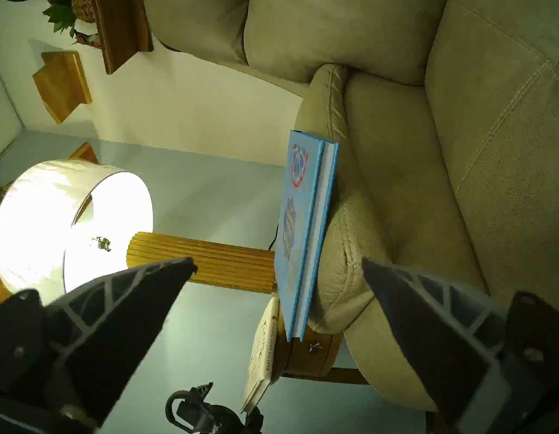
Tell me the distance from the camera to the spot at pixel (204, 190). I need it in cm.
137.4 cm
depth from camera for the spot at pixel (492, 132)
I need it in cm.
21.4 cm
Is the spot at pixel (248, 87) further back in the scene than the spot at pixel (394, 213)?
yes
